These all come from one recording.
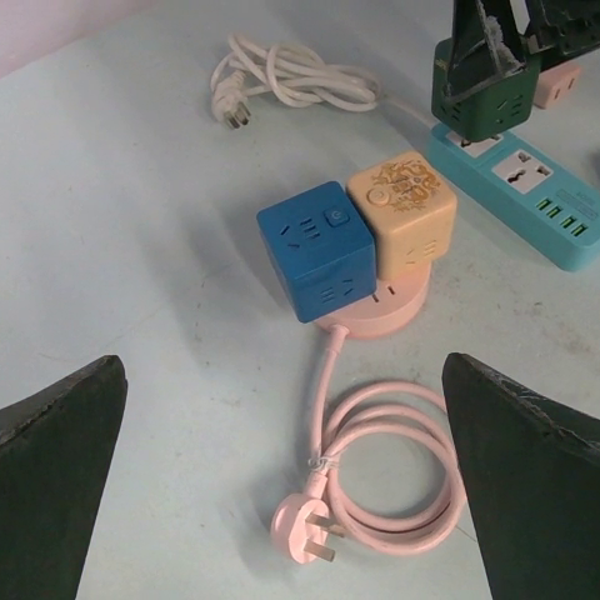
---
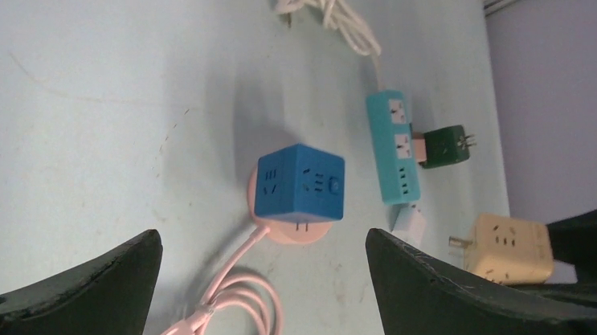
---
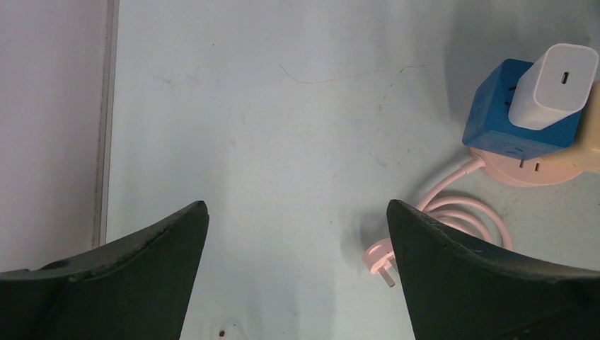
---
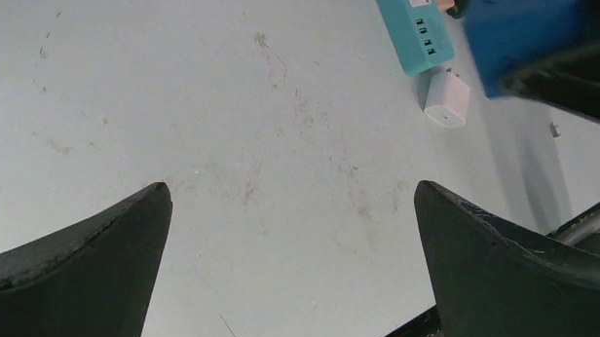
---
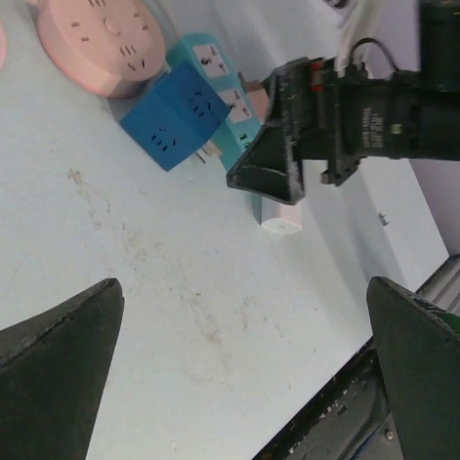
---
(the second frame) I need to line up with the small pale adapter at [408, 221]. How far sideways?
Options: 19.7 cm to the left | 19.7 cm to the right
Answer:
19.7 cm to the right
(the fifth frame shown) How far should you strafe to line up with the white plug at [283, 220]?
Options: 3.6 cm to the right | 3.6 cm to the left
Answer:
3.6 cm to the right
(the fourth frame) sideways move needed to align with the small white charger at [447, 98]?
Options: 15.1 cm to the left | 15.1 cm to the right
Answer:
15.1 cm to the right
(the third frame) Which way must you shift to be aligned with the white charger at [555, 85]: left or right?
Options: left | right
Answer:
right
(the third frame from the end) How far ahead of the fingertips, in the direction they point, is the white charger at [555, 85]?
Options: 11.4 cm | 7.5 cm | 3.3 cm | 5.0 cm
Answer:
7.5 cm
